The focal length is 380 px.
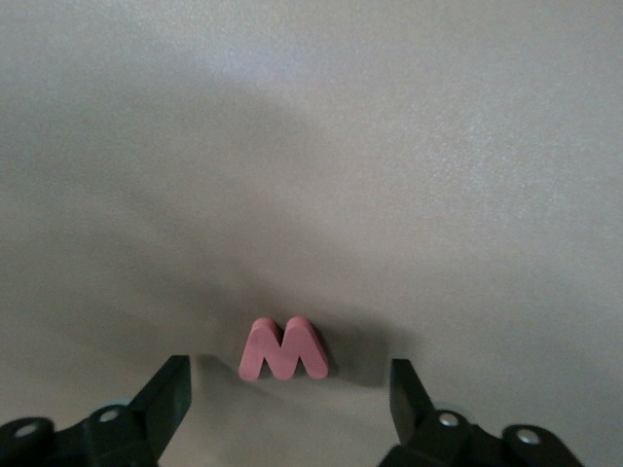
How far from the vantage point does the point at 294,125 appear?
5.28 inches

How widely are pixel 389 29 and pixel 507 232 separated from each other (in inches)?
3.32

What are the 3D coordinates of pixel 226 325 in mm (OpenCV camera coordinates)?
(-36, 36, 153)

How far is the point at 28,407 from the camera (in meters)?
0.163

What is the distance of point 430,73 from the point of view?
12.9 centimetres

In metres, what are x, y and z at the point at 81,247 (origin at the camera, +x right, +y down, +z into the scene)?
(-0.091, 0.004, 0.146)

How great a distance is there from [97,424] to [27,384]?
0.086m

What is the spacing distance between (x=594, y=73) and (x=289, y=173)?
110 mm

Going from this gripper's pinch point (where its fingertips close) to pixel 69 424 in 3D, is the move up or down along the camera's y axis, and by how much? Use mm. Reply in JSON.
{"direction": "down", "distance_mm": 20}

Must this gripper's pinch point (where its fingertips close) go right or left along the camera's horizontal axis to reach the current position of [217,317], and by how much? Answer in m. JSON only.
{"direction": "left", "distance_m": 0.029}

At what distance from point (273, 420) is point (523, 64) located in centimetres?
16.9

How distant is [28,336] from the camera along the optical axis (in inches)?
6.10

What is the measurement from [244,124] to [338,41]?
0.043 metres

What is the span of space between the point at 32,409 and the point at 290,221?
5.55 inches

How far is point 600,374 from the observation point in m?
0.155

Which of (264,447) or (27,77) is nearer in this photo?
(27,77)

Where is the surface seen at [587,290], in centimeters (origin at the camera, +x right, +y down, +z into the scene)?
(10.7, 2.1, 14.7)

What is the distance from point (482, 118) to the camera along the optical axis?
0.132 meters

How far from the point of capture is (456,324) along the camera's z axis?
0.495 ft

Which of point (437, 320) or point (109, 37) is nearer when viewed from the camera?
point (109, 37)

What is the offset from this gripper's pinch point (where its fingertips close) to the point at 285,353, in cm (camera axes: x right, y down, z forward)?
(-0.1, -1.7, -1.8)

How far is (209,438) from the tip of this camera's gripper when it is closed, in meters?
0.045

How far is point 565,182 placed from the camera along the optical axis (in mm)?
137

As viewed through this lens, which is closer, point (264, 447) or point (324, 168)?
point (324, 168)

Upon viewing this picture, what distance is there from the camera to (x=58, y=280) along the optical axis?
0.149m
